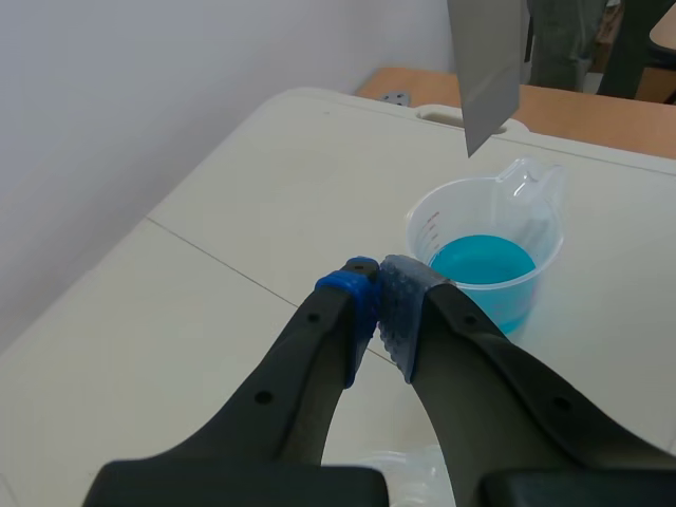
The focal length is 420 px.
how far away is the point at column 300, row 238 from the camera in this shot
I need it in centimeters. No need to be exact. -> Approximately 41 centimeters.
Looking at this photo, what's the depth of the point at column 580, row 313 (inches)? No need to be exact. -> Approximately 12 inches.
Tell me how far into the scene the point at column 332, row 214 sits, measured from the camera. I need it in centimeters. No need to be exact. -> Approximately 42 centimeters.
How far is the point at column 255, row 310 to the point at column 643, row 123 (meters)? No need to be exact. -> Approximately 0.66 meters.
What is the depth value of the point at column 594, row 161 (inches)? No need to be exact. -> Approximately 14 inches.
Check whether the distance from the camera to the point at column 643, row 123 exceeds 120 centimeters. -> No.
